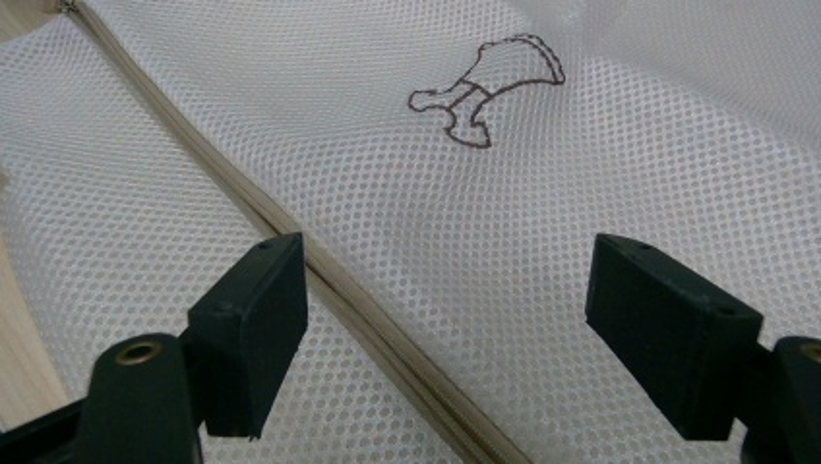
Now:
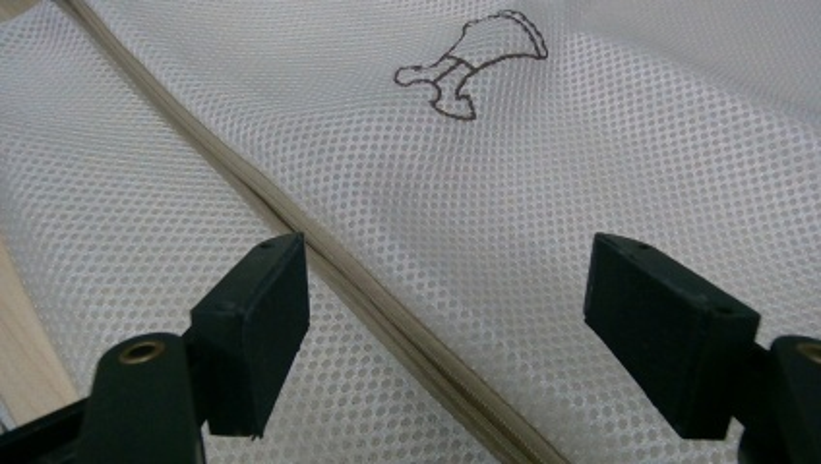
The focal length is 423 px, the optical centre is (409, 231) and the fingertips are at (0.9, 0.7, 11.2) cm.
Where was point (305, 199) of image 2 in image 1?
[316, 228]
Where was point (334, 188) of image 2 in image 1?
[345, 218]
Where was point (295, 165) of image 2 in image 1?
[306, 192]
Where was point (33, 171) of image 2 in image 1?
[43, 193]
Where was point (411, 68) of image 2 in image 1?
[425, 92]
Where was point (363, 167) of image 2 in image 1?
[375, 196]
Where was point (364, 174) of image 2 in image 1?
[376, 204]
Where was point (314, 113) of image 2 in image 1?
[327, 138]
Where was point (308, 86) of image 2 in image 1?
[321, 109]
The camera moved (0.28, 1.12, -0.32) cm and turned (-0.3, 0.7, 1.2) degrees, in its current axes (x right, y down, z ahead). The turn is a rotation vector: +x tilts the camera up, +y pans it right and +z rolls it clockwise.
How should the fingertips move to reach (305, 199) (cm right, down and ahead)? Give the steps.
Same point in image 1: (316, 228)
Lens distortion: small
With the camera's turn undone = (316, 228) rotated by (0.3, -0.7, -1.2) degrees = (310, 228)
Parallax in y = 228 − 199 = 29 px
Pixels from centre = 228 − 231 = -3 px
Depth = (focal length × move down − pixels from centre × move ahead) ÷ parallax = (423 × 1.12 − (-3) × (-0.32)) ÷ 29 = (473.76 − 0.96) ÷ 29 = 472.8 ÷ 29 = 16.3 cm
Right of the camera = (x − centre x) × depth ÷ focal length = (305 − 409) × 16.3 ÷ 423 = -4.0 cm
Down from the camera = (y − centre y) × depth ÷ focal length = (199 − 231) × 16.3 ÷ 423 = -1.2 cm
From the fingertips = (right, down, depth) − fingertips = (-4.0, -1.2, 16.3) − (0.9, 0.7, 11.2) = (-4.9, -1.9, 5.1) cm
Is that point where the fingertips would close? no
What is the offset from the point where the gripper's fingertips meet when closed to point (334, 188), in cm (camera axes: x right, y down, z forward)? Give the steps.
Same point in image 1: (345, 218)
Lens distortion: small
With the camera's turn undone = (345, 218) rotated by (0.3, -0.7, -1.2) degrees = (339, 217)
Parallax in y = 217 − 188 = 29 px
Pixels from centre = 217 − 231 = -14 px
Depth = (focal length × move down − pixels from centre × move ahead) ÷ parallax = (423 × 1.12 − (-14) × (-0.32)) ÷ 29 = (473.76 − 4.48) ÷ 29 = 469.28 ÷ 29 = 16.2 cm
Right of the camera = (x − centre x) × depth ÷ focal length = (334 − 409) × 16.2 ÷ 423 = -2.9 cm
Down from the camera = (y − centre y) × depth ÷ focal length = (188 − 231) × 16.2 ÷ 423 = -1.6 cm
From the fingertips = (right, down, depth) − fingertips = (-2.9, -1.6, 16.2) − (0.9, 0.7, 11.2) = (-3.8, -2.3, 5.0) cm
Is that point where the fingertips would close? no
